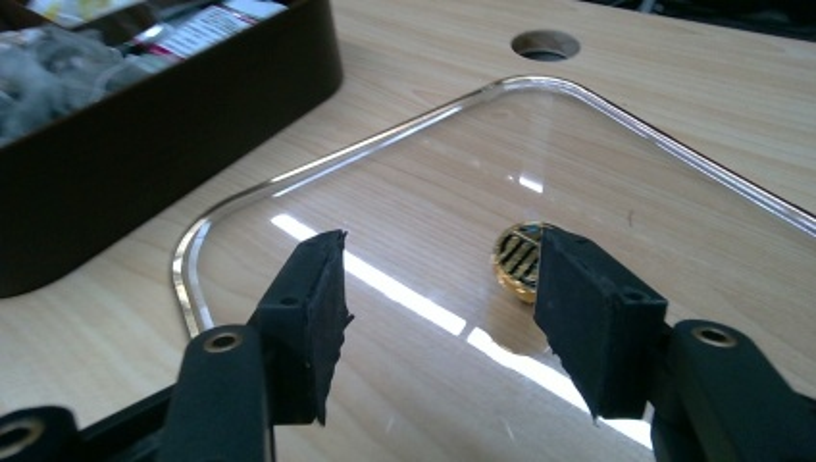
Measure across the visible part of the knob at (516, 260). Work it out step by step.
True size: about 2.6 cm
Edges: (511, 290), (524, 224)
Size in the image = sqrt((524 - 511)^2 + (290 - 224)^2) = 67 px
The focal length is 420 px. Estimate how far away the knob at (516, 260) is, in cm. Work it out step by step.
Distance from the camera = focal length * true size / size in the image = 420 * 2.6 / 67 = 16.3 cm
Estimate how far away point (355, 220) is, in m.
0.207
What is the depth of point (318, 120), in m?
0.265
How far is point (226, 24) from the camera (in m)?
0.244
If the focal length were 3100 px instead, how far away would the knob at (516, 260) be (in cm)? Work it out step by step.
Distance from the camera = focal length * true size / size in the image = 3100 * 2.6 / 67 = 120.3 cm
